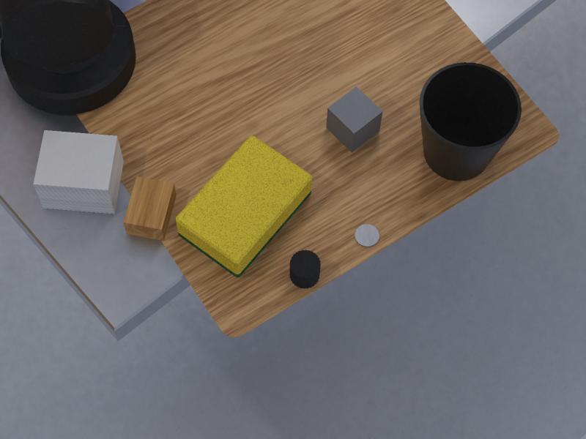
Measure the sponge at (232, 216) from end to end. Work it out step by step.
True size ≈ 11.3 cm
Endpoints: (202, 253), (284, 157)
Apparent size = sqrt((284 - 202)^2 + (253 - 157)^2) = 126 px
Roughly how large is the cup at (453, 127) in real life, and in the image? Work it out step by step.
True size ≈ 10.4 cm
Endpoints: (427, 162), (497, 71)
Apparent size = sqrt((497 - 427)^2 + (162 - 71)^2) = 115 px
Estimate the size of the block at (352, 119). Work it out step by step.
True size ≈ 4.8 cm
Endpoints: (335, 137), (372, 100)
Apparent size = sqrt((372 - 335)^2 + (137 - 100)^2) = 52 px
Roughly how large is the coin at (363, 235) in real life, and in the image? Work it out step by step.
True size ≈ 2.2 cm
Endpoints: (354, 235), (379, 235)
Apparent size = 379 - 354 = 25 px
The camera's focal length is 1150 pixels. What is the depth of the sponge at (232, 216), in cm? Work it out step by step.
Distance = focal length * true size / apparent size = 1150 * 11.3 / 126 = 103.1 cm
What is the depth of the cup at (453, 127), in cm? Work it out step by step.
Distance = focal length * true size / apparent size = 1150 * 10.4 / 115 = 104.0 cm
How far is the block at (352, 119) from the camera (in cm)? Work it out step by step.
Distance = focal length * true size / apparent size = 1150 * 4.8 / 52 = 106.2 cm
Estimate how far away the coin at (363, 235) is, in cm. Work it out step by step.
Distance = focal length * true size / apparent size = 1150 * 2.2 / 25 = 101.2 cm
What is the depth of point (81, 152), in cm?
101.4
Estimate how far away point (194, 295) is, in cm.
169.6
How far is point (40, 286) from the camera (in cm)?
169.9
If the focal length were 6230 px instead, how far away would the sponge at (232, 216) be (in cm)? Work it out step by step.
Distance = focal length * true size / apparent size = 6230 * 11.3 / 126 = 558.7 cm
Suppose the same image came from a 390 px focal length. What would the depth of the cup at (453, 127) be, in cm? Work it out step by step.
Distance = focal length * true size / apparent size = 390 * 10.4 / 115 = 35.3 cm
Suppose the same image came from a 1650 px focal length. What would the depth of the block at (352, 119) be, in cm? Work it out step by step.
Distance = focal length * true size / apparent size = 1650 * 4.8 / 52 = 152.3 cm
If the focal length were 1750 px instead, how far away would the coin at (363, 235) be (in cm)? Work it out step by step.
Distance = focal length * true size / apparent size = 1750 * 2.2 / 25 = 154.0 cm
